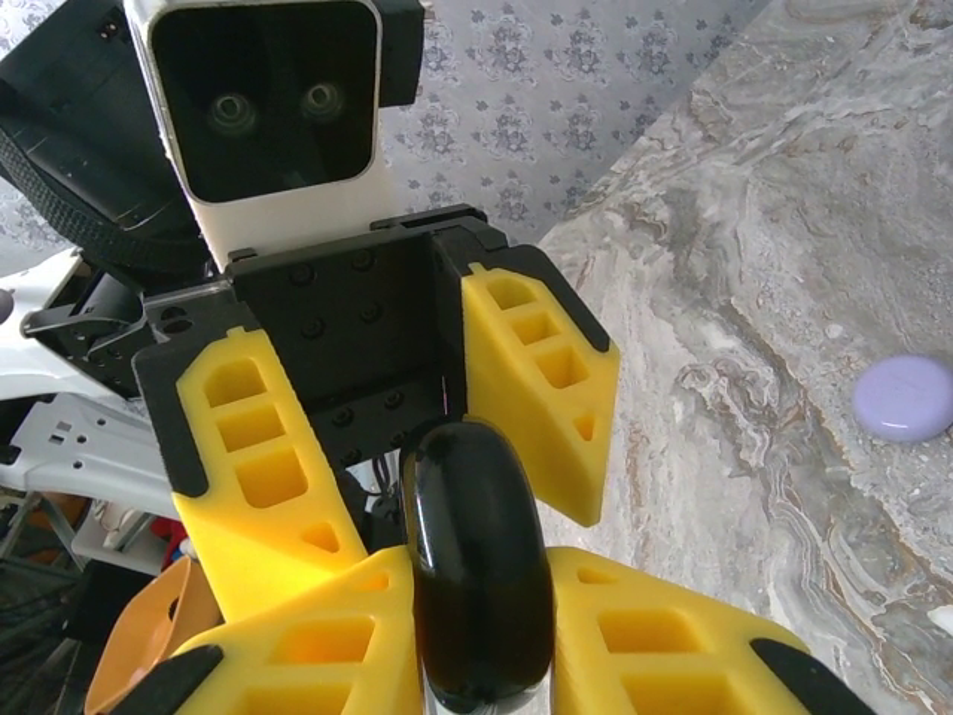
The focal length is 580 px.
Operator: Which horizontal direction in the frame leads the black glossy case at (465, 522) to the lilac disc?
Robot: right
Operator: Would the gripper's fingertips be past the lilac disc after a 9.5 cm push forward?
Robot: No.
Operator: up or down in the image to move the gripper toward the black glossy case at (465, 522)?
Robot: up
